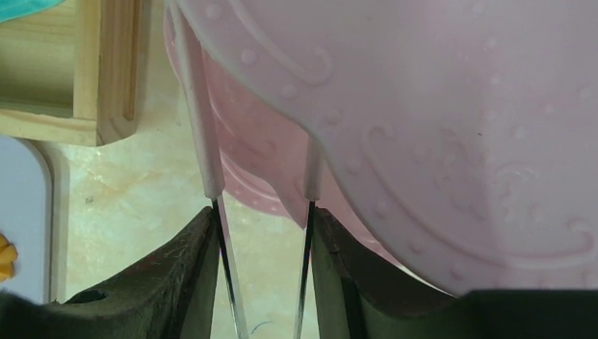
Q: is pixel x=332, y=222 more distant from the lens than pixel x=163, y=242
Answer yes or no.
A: no
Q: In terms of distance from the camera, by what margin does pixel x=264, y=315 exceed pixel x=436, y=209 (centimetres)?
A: 20.2 cm
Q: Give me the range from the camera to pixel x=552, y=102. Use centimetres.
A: 12.0 cm
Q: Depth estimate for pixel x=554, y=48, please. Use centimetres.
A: 12.1 cm
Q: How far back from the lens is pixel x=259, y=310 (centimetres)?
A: 30.8 cm
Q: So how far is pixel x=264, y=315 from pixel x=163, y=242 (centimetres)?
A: 9.1 cm
